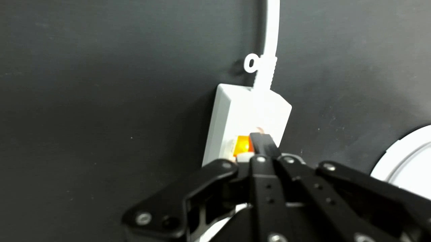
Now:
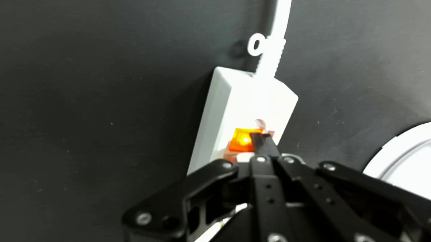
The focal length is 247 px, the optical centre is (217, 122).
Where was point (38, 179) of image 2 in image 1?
[70, 189]
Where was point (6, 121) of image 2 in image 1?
[46, 139]
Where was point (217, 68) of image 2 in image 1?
[219, 84]
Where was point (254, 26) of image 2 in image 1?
[249, 47]
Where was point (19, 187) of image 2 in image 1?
[55, 196]
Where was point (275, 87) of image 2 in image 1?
[271, 98]
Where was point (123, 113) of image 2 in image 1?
[141, 127]
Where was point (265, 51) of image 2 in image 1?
[259, 68]
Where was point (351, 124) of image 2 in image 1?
[350, 129]
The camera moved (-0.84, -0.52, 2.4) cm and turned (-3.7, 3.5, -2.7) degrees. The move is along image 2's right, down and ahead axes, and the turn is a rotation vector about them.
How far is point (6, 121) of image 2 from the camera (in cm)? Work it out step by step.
Same point in image 1: (46, 139)
Lens distortion: small
With the camera's turn undone = (46, 139) rotated by (3.7, -3.5, 2.7) degrees = (23, 115)
Disparity in x = 23 - 6 = 17 px
Pixels from centre = 23 - 217 = -194 px
Depth = (focal length * move right - pixels from centre * move ahead) / disparity = (247 * (-0.84) - (-194) * 2.4) / 17 = (-207.48 - (-465.6)) / 17 = 258.12 / 17 = 15.2 cm
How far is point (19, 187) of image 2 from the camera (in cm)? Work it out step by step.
Same point in image 1: (55, 196)
Lens distortion: small
With the camera's turn undone = (55, 196) rotated by (3.7, -3.5, 2.7) degrees = (32, 174)
Disparity in x = 32 - 19 = 13 px
Pixels from centre = 32 - 217 = -185 px
Depth = (focal length * move right - pixels from centre * move ahead) / disparity = (247 * (-0.84) - (-185) * 2.4) / 13 = (-207.48 - (-444)) / 13 = 236.52 / 13 = 18.2 cm
